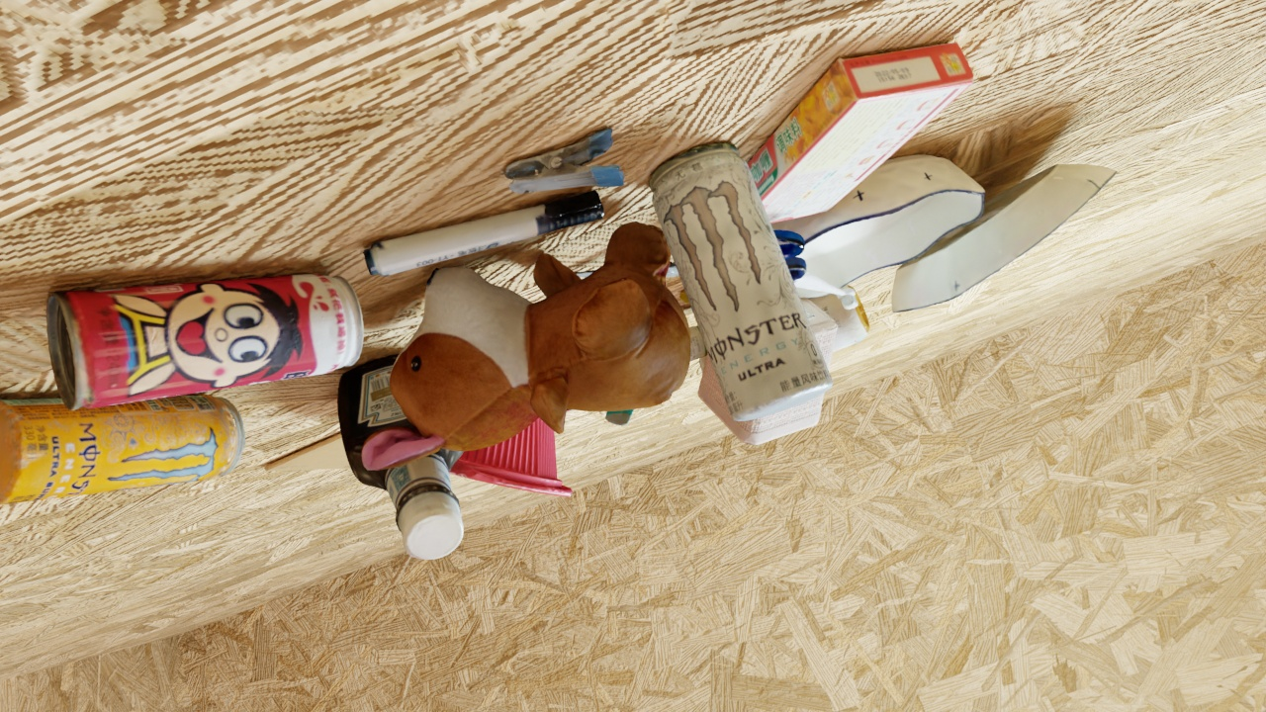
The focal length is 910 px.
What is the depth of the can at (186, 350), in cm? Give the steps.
Opposite edges: (49, 352), (364, 327)
Actual span ≈ 15.5 cm
Apparent span = √((364 − 49)² + (352 − 327)²) = 316 px
Depth = focal length × actual span ÷ apparent span = 910 × 15.5 ÷ 316 = 44.6 cm
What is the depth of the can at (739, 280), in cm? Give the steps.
Opposite edges: (688, 150), (786, 409)
Actual span ≈ 15.3 cm
Apparent span = √((786 − 688)² + (409 − 150)²) = 277 px
Depth = focal length × actual span ÷ apparent span = 910 × 15.3 ÷ 277 = 50.3 cm
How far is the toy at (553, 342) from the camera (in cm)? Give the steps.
Opposite edges: (368, 439), (689, 360)
Actual span ≈ 19.8 cm
Apparent span = √((689 − 368)² + (439 − 360)²) = 331 px
Depth = focal length × actual span ÷ apparent span = 910 × 19.8 ÷ 331 = 54.4 cm
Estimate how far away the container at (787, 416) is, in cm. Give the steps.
Opposite edges: (703, 403), (837, 325)
Actual span ≈ 13.8 cm
Apparent span = √((837 − 703)² + (403 − 325)²) = 155 px
Depth = focal length × actual span ÷ apparent span = 910 × 13.8 ÷ 155 = 81.0 cm
